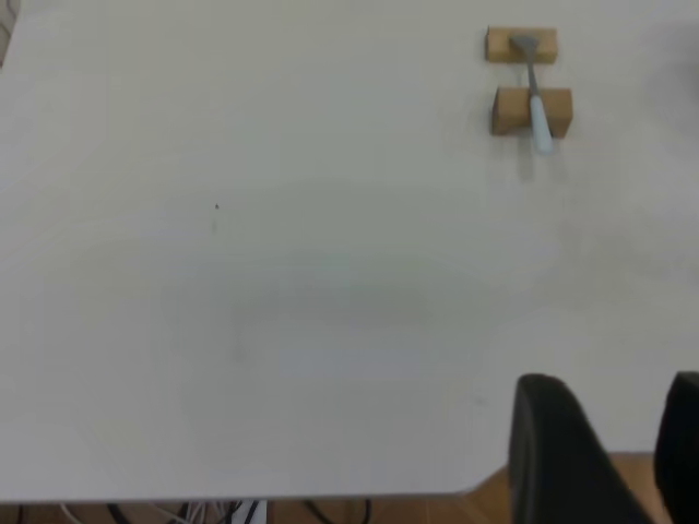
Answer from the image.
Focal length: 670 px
the blue spoon @ [535, 98] z distance from camera (inches)	21.9
depth of the spot at [627, 405] (inches)	18.7
camera-nearest of the spot at [115, 121] and the spot at [257, 376]	spot at [257, 376]
